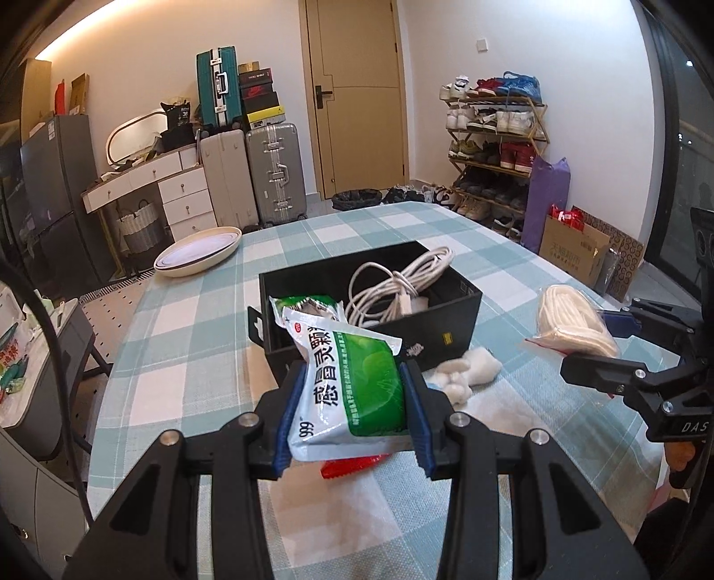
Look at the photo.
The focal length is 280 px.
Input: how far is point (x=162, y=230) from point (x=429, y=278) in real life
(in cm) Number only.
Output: 208.1
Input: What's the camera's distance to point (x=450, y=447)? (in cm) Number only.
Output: 7.1
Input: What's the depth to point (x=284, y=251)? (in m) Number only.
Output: 0.484
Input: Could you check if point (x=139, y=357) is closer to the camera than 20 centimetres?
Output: no
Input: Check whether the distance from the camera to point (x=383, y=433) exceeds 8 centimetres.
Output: yes
